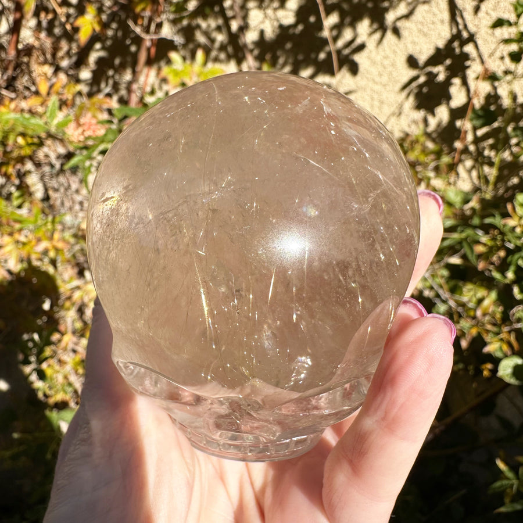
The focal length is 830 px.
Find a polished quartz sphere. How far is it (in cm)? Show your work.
Location: (253, 258)
Edge pixels: (244, 458), (261, 72)
Apparent span = √((261 - 244)² + (458 - 72)²) = 386 px
True span ≈ 9.0 cm
Depth = focal length · true span / apparent span = 830 · 9.0 / 386 = 19.4 cm
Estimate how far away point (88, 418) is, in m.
0.23
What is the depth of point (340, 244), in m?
0.19
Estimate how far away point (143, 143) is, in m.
0.20
